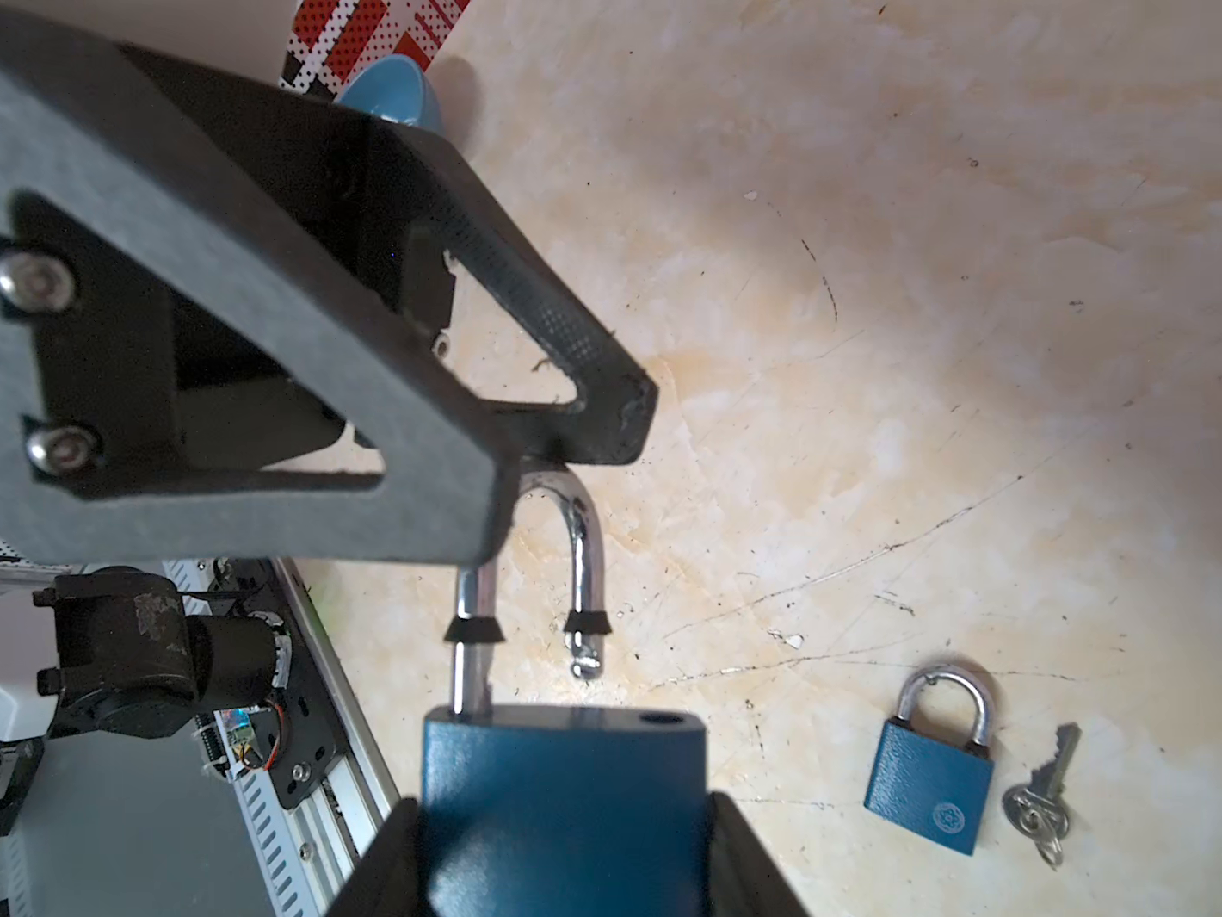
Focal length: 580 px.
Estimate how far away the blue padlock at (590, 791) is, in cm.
8.4
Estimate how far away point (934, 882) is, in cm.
22.9
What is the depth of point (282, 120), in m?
0.101
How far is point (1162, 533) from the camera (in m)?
0.212
